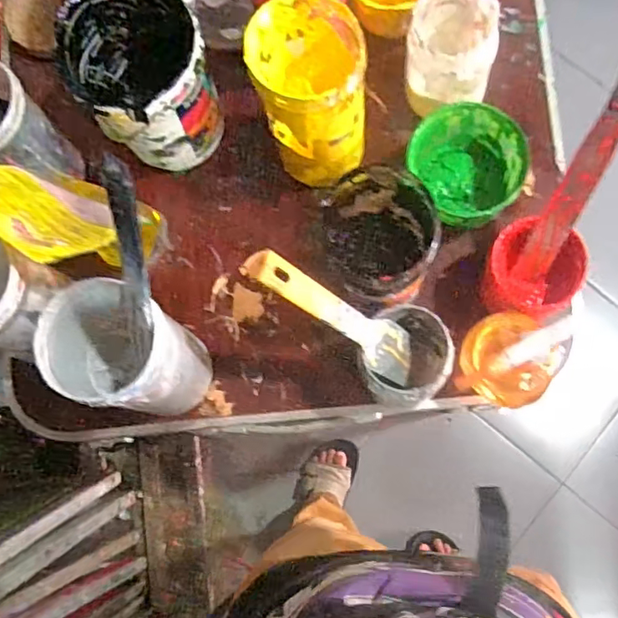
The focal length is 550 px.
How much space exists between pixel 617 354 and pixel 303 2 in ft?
3.70

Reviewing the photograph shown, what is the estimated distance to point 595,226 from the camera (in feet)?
4.82

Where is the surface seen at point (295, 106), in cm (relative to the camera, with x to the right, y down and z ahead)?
(-0.8, -16.1, 48.5)

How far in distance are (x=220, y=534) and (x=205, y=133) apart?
90.1cm

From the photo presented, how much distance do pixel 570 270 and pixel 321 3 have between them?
0.31 meters

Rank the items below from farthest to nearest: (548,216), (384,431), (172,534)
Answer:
(384,431)
(172,534)
(548,216)

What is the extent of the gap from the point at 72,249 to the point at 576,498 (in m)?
1.14

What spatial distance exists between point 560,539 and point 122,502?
0.96m

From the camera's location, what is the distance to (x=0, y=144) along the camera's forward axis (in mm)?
526

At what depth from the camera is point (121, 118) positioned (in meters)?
0.54

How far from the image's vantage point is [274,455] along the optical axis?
1242mm

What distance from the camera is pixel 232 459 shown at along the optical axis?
1.24 metres

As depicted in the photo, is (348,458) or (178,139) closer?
(178,139)

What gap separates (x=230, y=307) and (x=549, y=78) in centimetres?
42.0

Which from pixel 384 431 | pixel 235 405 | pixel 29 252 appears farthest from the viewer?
pixel 384 431

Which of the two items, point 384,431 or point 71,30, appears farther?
point 384,431

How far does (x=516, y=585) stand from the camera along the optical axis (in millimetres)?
355

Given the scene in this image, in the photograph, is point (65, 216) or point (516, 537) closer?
point (65, 216)

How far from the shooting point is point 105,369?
536 millimetres

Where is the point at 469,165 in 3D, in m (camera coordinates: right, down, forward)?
(0.171, -0.145, 0.589)

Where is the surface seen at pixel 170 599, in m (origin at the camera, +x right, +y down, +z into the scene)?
(-0.273, 0.579, 1.042)

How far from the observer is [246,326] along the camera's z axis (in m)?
0.58

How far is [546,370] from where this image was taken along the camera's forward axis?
18.33 inches
